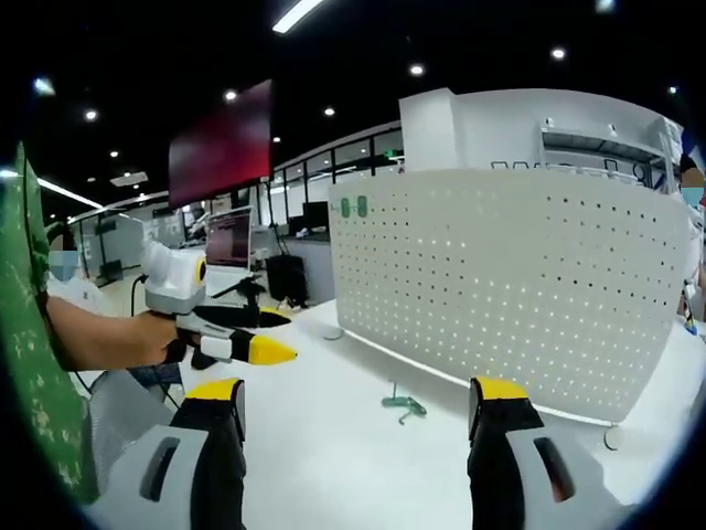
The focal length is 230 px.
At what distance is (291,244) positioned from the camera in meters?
2.80

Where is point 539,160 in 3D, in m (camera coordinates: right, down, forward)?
(1.948, -1.196, 1.684)

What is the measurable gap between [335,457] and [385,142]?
4.20m

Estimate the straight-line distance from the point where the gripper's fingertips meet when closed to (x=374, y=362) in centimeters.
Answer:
36.4

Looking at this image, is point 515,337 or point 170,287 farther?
point 515,337

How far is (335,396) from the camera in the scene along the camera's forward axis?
0.37 meters

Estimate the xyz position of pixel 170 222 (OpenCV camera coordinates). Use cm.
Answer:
(-465.4, -126.6, 435.3)

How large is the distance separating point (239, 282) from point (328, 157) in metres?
4.52

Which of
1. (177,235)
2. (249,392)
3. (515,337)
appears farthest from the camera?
(177,235)

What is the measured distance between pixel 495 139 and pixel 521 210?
8.617 feet

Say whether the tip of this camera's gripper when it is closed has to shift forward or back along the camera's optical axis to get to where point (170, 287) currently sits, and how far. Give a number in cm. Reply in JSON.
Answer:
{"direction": "forward", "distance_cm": 5.4}

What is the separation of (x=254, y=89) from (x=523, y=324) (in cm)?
90.3

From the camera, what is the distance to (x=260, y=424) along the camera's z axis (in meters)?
0.30

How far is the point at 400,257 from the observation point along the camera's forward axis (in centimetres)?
41.3

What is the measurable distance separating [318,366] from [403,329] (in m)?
0.20

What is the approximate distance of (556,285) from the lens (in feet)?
0.74

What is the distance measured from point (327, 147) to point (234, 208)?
4351mm

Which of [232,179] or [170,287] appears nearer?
[170,287]

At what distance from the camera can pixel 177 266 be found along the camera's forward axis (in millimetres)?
185

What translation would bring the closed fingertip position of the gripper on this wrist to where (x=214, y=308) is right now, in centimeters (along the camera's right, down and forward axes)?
(-18.8, -1.1, 12.1)

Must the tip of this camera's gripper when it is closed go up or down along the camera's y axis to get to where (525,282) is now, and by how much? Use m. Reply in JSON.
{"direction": "up", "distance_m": 0.043}

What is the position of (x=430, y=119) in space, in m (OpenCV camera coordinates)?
(0.868, -1.798, 2.206)

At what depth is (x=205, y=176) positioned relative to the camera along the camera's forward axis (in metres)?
0.65

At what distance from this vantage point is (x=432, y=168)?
238.6 centimetres

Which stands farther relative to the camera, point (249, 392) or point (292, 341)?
point (292, 341)

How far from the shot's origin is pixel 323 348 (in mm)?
527

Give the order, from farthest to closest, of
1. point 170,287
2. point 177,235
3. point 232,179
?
point 177,235 → point 232,179 → point 170,287
